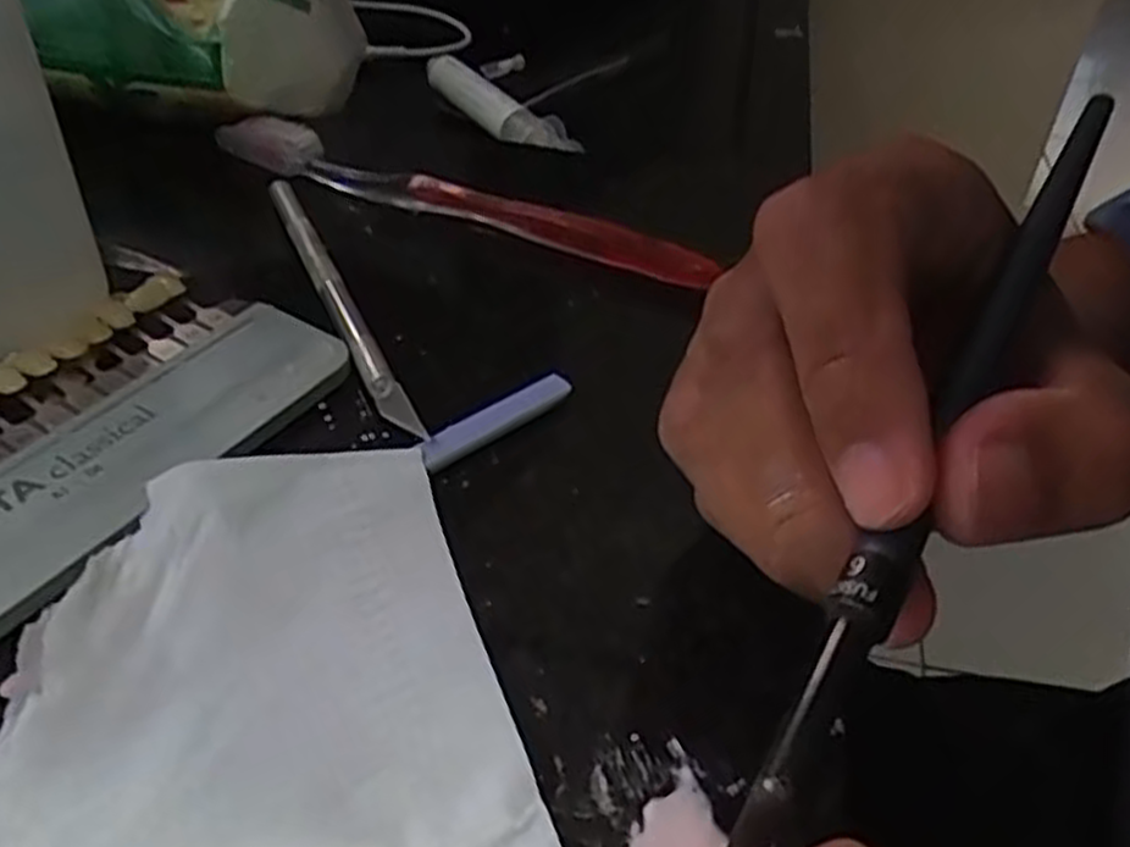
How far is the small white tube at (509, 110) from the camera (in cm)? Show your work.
Edge pixels: (427, 63), (581, 152)
Actual size across the view ≈ 7.6 cm
Size in the image = √((581 - 427)² + (152 - 63)²) = 178 px
Focal length ≈ 960 px
Distance = focal length · actual size / size in the image = 960 · 7.6 / 178 = 41.0 cm
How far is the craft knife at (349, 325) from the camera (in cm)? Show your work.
Edge pixels: (270, 184), (409, 433)
Actual size across the view ≈ 8.2 cm
Size in the image = √((409 - 270)² + (433 - 184)²) = 285 px
Distance = focal length · actual size / size in the image = 960 · 8.2 / 285 = 27.6 cm
